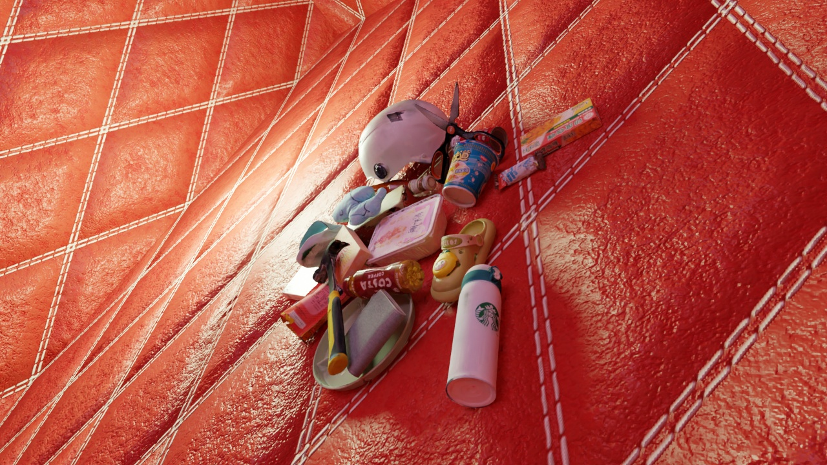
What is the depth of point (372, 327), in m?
0.980
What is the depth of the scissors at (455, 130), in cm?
125.8
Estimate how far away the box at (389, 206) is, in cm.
132.1
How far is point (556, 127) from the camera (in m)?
1.129
